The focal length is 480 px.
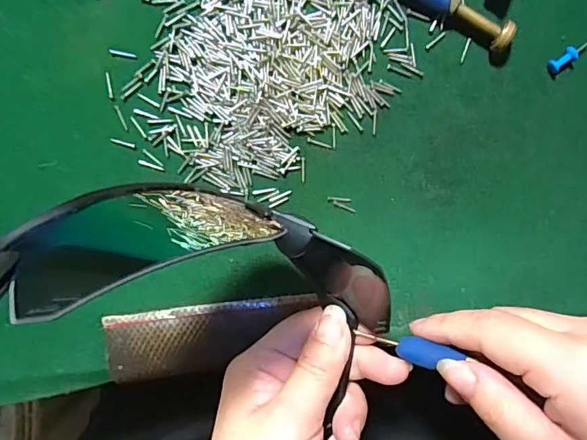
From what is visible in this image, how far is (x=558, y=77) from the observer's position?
23.3 cm

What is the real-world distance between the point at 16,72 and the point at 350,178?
0.165 metres

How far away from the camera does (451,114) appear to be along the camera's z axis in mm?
237

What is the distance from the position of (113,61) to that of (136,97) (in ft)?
0.063

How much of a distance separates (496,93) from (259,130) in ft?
0.393

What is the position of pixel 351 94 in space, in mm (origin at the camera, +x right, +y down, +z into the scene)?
(29, -62, 235)

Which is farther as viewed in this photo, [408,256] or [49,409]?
[49,409]

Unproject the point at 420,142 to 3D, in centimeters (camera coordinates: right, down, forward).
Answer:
(6.4, -3.9, 23.8)

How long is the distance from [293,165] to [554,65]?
0.139m

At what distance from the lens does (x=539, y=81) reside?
23.4 cm

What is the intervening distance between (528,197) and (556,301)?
0.058 meters

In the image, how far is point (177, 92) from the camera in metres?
0.237

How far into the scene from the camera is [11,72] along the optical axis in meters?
0.240

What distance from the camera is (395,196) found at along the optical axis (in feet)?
0.794

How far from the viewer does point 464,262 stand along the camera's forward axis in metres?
0.243

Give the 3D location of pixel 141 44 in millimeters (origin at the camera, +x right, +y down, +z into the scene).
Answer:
(-71, -83, 237)

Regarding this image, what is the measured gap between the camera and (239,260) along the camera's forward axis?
245 mm

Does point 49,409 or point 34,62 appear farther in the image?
point 49,409

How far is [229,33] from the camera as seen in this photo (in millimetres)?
233

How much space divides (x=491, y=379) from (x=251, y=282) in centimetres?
12.2

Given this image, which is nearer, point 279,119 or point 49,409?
point 279,119
